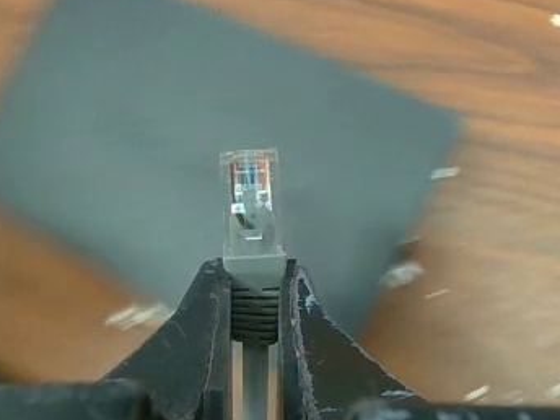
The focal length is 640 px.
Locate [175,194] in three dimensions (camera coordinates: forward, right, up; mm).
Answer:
(215, -36, 5)

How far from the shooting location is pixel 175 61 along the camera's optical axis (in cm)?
22.2

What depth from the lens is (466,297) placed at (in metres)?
0.216

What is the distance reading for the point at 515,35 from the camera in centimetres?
22.4

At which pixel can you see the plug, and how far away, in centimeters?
(249,196), 13.2 centimeters

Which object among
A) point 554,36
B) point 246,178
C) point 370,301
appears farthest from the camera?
point 554,36

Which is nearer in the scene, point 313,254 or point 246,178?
point 246,178

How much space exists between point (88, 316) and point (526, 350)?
15.7 cm

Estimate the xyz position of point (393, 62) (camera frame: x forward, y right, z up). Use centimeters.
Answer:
(23.1, 4.1, 5.3)

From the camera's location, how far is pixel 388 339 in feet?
0.720

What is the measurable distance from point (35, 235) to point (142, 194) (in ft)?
0.206

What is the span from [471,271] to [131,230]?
0.380 ft

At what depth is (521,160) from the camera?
218 mm

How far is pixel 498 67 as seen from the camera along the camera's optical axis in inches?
8.80

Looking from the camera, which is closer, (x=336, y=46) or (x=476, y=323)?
(x=476, y=323)

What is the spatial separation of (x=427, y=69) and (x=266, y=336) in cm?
13.0

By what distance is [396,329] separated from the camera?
21.9cm

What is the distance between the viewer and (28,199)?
0.747 ft
